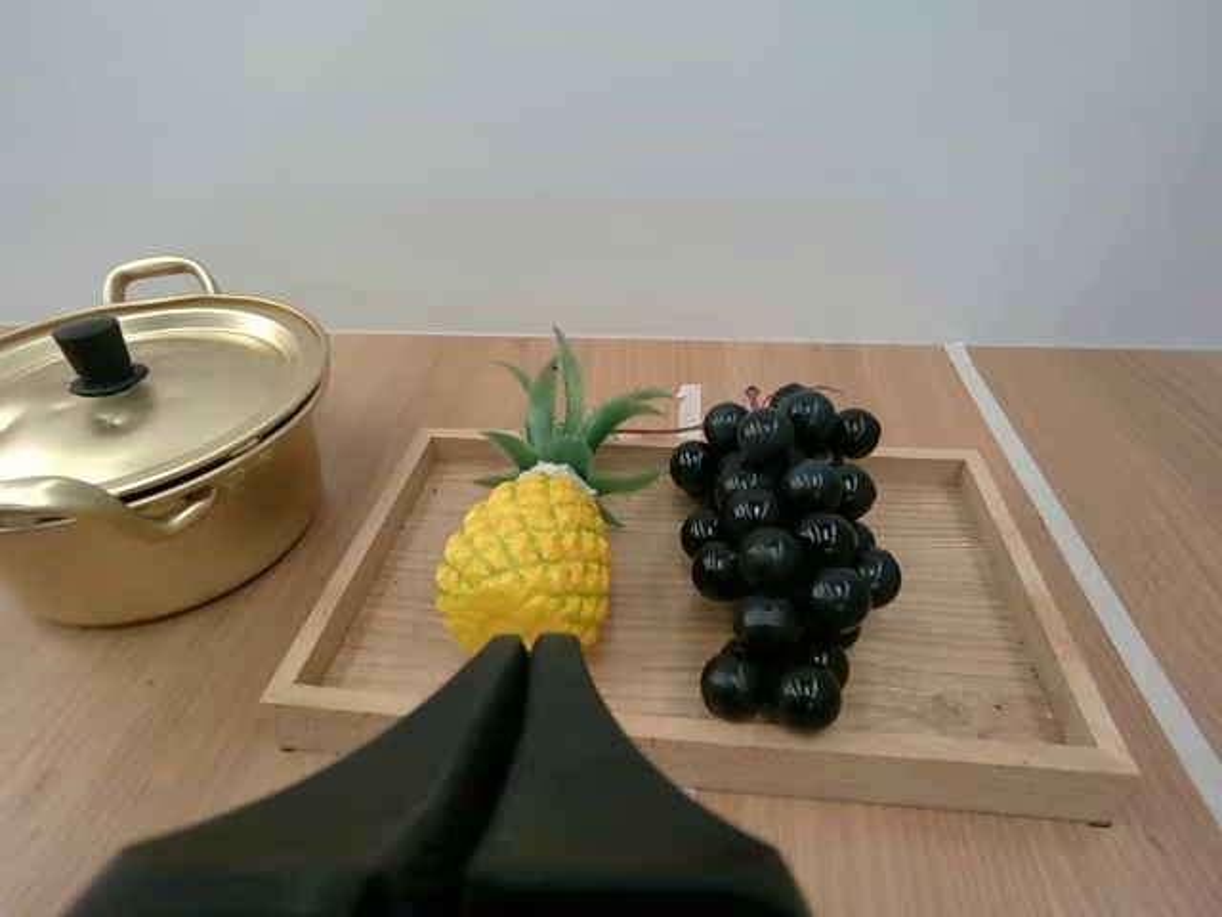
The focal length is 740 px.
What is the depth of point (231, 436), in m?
0.27
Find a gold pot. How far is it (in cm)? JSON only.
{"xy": [159, 449], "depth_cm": 26.5}
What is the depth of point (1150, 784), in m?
0.23
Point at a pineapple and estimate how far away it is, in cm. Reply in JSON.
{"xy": [524, 572], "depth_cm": 22.2}
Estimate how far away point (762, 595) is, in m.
0.23
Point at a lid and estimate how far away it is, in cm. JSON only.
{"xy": [218, 367], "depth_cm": 31.1}
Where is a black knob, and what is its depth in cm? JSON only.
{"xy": [90, 342], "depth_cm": 27.7}
